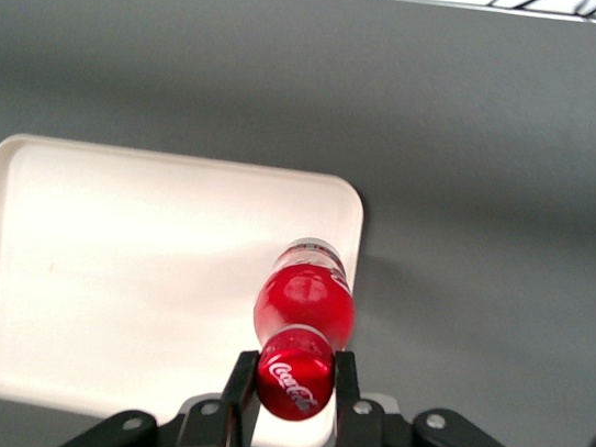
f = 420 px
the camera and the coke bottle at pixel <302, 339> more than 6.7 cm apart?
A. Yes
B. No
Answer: A.
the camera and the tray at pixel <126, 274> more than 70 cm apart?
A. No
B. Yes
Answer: A.
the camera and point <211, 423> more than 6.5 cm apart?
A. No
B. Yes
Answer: B.
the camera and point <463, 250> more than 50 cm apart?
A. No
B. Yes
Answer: A.
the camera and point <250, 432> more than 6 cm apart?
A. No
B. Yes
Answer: B.
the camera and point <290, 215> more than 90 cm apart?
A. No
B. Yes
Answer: A.
